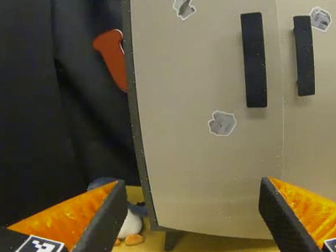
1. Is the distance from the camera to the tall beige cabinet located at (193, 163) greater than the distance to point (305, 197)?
yep
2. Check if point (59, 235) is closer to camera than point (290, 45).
yep
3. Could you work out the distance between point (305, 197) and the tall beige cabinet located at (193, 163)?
about 0.32 m
